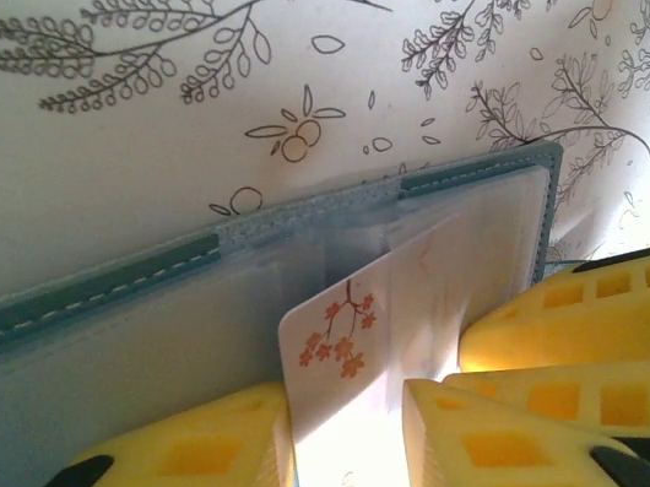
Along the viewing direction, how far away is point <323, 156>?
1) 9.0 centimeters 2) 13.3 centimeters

1

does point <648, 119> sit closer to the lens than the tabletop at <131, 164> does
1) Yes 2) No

2

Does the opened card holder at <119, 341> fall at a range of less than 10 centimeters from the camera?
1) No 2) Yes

2

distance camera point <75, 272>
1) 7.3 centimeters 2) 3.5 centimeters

1

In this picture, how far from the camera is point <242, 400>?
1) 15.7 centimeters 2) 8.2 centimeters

2

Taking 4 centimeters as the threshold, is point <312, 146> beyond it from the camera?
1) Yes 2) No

1

